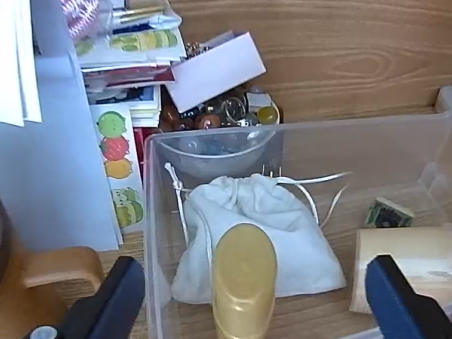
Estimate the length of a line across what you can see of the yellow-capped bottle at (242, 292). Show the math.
Physical size ≈ 2.4 cm
Endpoints: (211, 293), (275, 291)
Size in the image = √((275 − 211)² + (293 − 291)²) = 64 px
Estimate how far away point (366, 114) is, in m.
0.42
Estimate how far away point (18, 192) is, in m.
0.21
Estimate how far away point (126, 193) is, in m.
0.24
